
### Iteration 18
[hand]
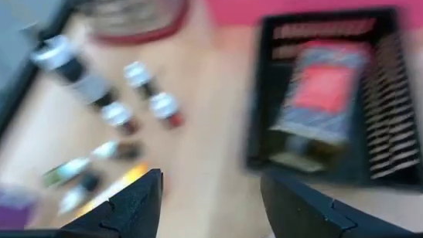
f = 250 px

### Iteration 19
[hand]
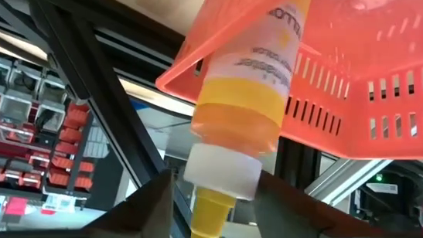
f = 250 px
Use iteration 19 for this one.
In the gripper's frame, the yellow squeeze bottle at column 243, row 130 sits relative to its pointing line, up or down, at 0.024 m up.
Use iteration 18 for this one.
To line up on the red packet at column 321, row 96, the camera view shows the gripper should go up.

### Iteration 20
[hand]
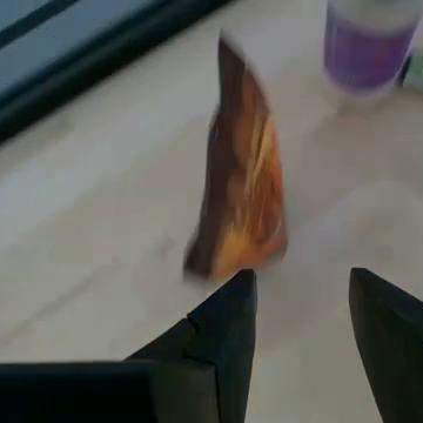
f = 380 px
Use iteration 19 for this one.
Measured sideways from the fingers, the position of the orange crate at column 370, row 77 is 0.110 m right.
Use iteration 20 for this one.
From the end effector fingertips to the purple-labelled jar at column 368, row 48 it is 0.131 m.
